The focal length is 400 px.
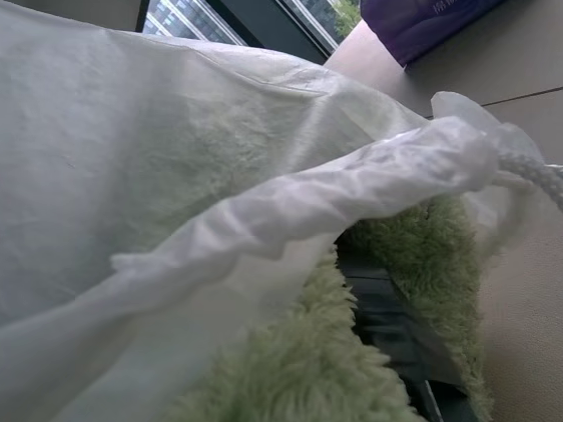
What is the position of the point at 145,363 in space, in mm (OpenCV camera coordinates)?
(-23, 26, 65)

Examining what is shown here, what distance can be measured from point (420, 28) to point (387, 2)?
3.3 centimetres

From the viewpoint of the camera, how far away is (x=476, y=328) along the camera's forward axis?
3.69 inches

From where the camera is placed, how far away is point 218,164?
0.097m

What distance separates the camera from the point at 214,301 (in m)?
0.070

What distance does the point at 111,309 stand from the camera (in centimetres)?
7.4

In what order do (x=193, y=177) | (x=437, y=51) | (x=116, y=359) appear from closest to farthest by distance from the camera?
(x=116, y=359) < (x=193, y=177) < (x=437, y=51)

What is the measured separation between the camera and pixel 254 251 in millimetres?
72

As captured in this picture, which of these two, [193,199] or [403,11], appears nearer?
[193,199]

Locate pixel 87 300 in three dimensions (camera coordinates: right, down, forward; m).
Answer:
(-0.039, 0.018, 0.077)

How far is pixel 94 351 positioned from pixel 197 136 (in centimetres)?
5.7

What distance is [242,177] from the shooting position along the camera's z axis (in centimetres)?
9.6

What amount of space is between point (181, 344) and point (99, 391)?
16mm

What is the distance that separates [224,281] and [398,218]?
0.042 meters

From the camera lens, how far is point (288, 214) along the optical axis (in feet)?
0.240

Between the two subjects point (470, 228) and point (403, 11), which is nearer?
point (470, 228)

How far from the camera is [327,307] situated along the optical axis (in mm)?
64
